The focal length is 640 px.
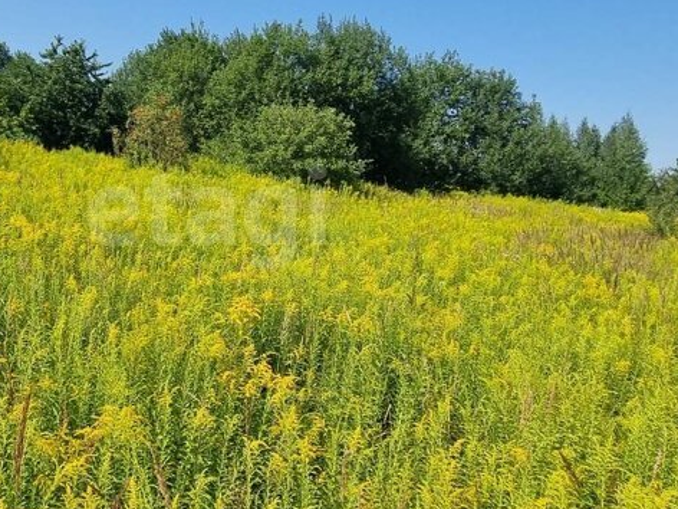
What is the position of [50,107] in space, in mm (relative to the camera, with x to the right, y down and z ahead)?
(-11688, -6028, 24502)

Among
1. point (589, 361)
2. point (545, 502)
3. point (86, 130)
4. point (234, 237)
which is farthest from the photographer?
point (86, 130)

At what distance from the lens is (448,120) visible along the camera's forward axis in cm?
4274

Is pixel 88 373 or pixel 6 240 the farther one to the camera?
pixel 6 240

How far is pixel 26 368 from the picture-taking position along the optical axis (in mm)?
2405

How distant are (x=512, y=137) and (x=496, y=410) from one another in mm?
43435

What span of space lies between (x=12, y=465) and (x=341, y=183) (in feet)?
54.9

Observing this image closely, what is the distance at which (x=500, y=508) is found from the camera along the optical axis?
2204 mm

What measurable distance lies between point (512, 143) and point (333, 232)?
38.4m

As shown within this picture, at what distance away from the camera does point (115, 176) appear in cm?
940

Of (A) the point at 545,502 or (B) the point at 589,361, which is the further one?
(B) the point at 589,361

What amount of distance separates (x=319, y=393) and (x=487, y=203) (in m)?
16.5

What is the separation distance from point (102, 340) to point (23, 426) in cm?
122

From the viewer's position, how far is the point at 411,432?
3.02 metres

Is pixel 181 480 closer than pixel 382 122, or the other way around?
pixel 181 480

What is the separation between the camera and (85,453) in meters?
1.99

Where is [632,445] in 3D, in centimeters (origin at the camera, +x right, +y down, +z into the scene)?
(110, 74, 277)

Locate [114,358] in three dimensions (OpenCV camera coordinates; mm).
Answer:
(-922, 429, 2515)

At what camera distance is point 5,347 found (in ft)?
8.69

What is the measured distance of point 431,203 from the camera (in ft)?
50.7

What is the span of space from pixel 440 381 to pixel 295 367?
74 cm

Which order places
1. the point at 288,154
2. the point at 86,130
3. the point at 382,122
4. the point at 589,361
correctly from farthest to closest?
the point at 382,122, the point at 86,130, the point at 288,154, the point at 589,361

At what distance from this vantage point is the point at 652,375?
399 centimetres
